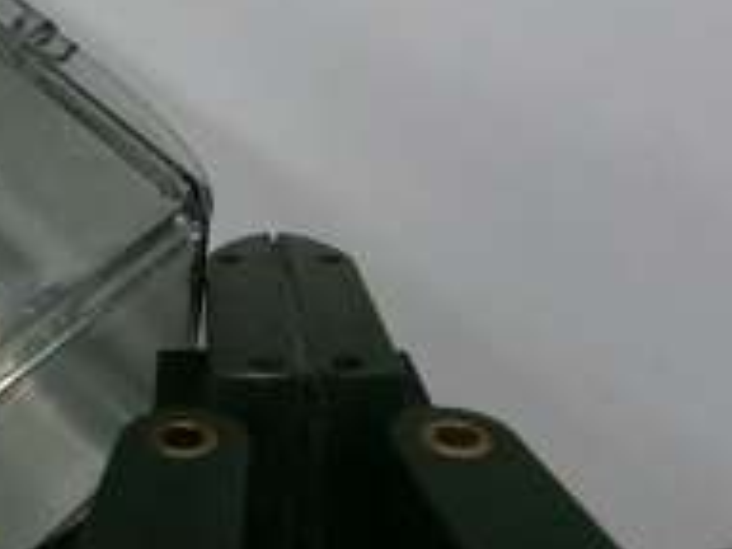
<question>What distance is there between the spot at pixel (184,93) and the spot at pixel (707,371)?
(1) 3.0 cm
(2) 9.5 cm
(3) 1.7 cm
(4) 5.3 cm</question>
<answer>(2) 9.5 cm</answer>
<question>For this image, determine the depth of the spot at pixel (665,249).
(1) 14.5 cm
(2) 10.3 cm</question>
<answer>(1) 14.5 cm</answer>
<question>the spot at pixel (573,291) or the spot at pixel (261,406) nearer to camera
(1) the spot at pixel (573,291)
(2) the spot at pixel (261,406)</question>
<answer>(2) the spot at pixel (261,406)</answer>
